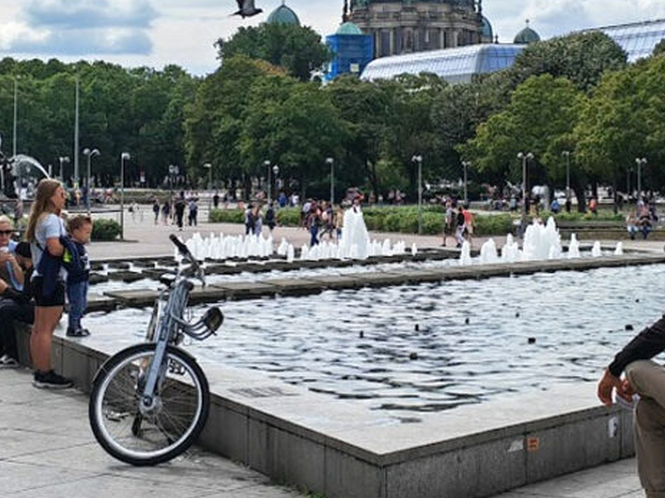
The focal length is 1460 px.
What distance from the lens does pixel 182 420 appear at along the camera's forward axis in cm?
880

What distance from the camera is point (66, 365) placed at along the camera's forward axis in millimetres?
11709

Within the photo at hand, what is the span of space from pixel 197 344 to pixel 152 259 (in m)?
18.0

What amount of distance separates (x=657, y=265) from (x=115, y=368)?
24.9 m

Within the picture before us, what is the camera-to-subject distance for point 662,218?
256ft

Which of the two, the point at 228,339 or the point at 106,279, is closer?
the point at 228,339

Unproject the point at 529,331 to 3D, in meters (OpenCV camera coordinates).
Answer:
(2.27, 0.95, 17.03)

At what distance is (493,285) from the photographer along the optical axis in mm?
24869

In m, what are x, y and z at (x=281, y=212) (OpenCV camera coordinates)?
(-2.61, -1.87, 74.88)

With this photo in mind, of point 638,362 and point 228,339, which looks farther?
point 228,339

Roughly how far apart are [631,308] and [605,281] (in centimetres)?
627

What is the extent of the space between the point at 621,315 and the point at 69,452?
38.5 ft

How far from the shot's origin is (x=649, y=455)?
7.10 meters

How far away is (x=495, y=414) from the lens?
27.5ft

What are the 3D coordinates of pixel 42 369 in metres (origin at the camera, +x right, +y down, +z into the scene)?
(-2.31, 0.96, 11.55)

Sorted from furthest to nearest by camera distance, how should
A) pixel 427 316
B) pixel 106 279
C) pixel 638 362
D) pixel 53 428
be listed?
pixel 106 279 → pixel 427 316 → pixel 53 428 → pixel 638 362

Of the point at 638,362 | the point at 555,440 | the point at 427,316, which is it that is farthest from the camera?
the point at 427,316

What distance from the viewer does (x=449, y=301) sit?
70.0 ft

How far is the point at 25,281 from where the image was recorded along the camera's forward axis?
43.4 ft

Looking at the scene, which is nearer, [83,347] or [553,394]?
[553,394]

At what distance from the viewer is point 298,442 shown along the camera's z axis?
26.0ft

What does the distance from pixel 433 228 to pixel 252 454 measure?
5027 centimetres

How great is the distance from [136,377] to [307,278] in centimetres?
1511
